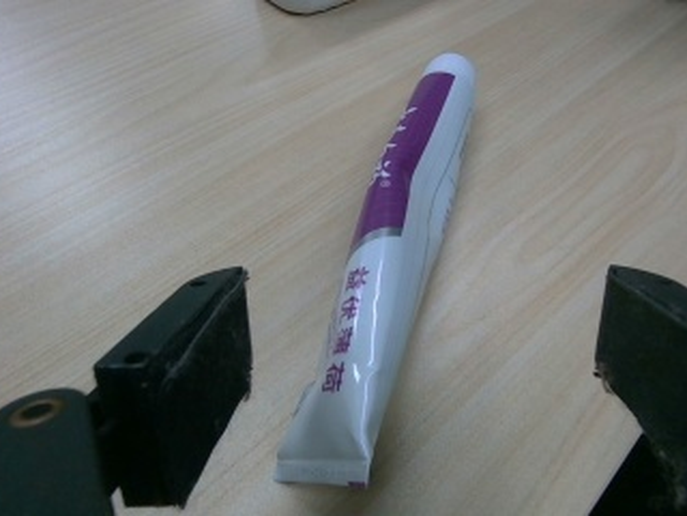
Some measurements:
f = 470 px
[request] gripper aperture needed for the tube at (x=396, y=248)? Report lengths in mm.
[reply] For the tube at (x=396, y=248), the width is 27 millimeters.
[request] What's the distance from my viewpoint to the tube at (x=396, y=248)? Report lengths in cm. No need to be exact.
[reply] Measured from the camera, the tube at (x=396, y=248) is 15 centimeters away.
